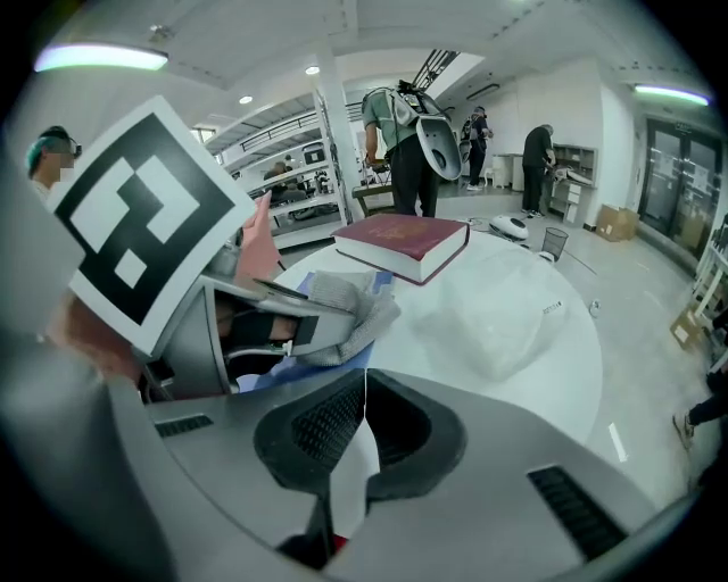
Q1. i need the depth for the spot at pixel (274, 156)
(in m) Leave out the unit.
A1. 1.92

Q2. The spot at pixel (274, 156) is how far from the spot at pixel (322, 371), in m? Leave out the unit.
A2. 2.88

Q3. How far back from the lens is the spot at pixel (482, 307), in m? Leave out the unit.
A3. 0.12

